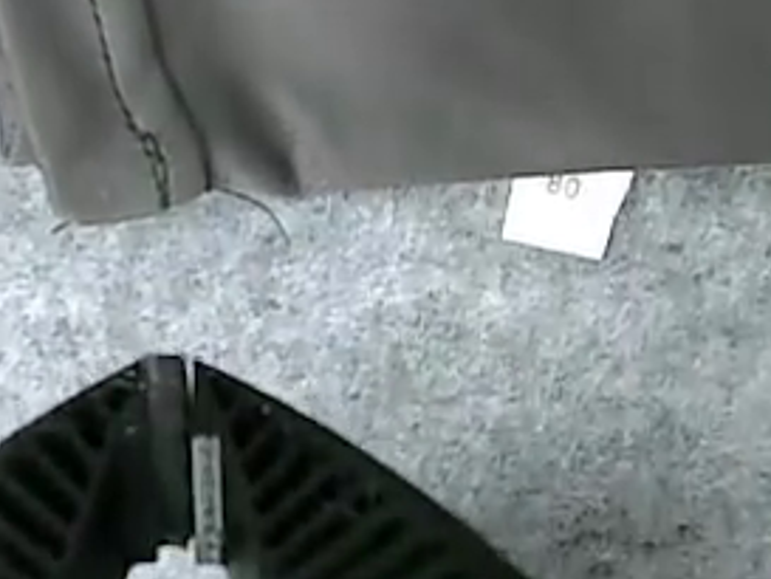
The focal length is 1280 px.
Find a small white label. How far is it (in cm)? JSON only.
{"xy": [569, 210], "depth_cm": 18.5}
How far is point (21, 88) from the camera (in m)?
0.178
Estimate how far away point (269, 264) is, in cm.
19.0
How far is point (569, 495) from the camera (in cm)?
20.5
